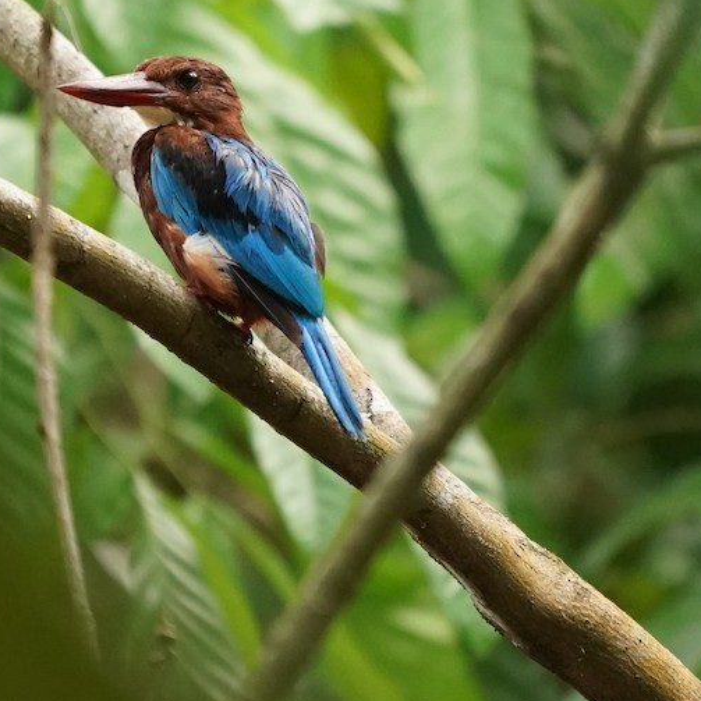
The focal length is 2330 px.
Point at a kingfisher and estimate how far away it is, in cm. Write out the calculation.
Position in the image: (226, 211)
Edge pixels: (138, 67), (363, 438)
Span in the image = sqrt((363 - 138)^2 + (438 - 67)^2) = 434 px
True span: about 21.2 cm
Distance from the camera = focal length * true span / span in the image = 2330 * 21.2 / 434 = 113.8 cm
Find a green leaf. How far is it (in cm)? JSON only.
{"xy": [468, 91], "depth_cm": 150.7}
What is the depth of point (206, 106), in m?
1.218
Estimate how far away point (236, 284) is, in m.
1.090
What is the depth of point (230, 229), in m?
1.126
